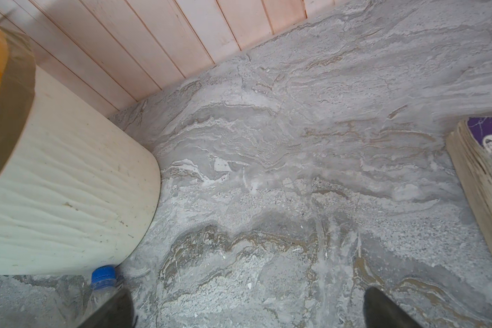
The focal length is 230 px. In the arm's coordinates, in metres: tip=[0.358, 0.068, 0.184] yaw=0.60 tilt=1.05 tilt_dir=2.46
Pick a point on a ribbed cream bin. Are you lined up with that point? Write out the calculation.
Ribbed cream bin: at (63, 214)
Going straight down, the gripper lands at: (321, 304)
Error right in the picture ≈ -0.246 m
Error up in the picture ≈ 0.083 m
Picture right, in the arm's axes = (cos(yaw), sin(yaw)) = (cos(0.60), sin(0.60)) = (0.825, 0.565)
Picture up, in the arm's axes = (-sin(yaw), cos(yaw)) = (-0.565, 0.825)
Move = error right × picture right + error up × picture up = -0.246 × (0.825, 0.565) + 0.083 × (-0.565, 0.825) = (-0.250, -0.071) m
Goal = tip + move = (0.358, 0.068) + (-0.250, -0.071) = (0.108, -0.003) m
Distance to move = √((-0.250)² + (-0.071)²) = 0.260 m
Lined up (within 0.02 m)? 0.260 ≥ 0.02, so no
